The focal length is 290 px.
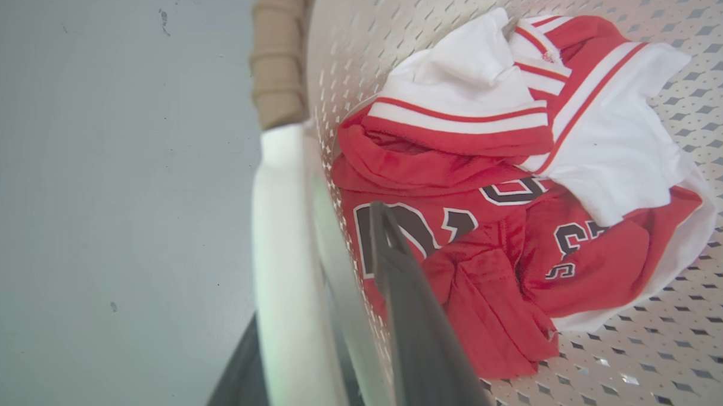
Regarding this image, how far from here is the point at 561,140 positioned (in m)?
0.218

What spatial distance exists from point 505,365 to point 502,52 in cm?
21.0

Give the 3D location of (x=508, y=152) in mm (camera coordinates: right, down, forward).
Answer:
(106, -37, 210)

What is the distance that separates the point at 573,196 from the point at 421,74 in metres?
0.147

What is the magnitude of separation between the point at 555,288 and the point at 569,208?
0.061 meters

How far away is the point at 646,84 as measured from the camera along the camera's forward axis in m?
0.218

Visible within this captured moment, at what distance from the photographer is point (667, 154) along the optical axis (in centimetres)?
22.5

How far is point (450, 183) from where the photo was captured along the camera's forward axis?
0.223 m

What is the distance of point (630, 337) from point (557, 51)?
0.209 meters

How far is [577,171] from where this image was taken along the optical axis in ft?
0.714

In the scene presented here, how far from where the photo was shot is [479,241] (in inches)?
8.61

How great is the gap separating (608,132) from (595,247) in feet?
0.291

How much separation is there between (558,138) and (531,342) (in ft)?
0.486

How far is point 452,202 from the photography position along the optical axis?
0.226 meters

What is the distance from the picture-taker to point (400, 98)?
0.211 meters

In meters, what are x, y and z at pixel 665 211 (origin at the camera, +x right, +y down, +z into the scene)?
(0.225, 0.006, 0.210)

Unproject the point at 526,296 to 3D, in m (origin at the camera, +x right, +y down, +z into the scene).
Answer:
(0.122, 0.069, 0.219)

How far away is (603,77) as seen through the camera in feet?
0.688
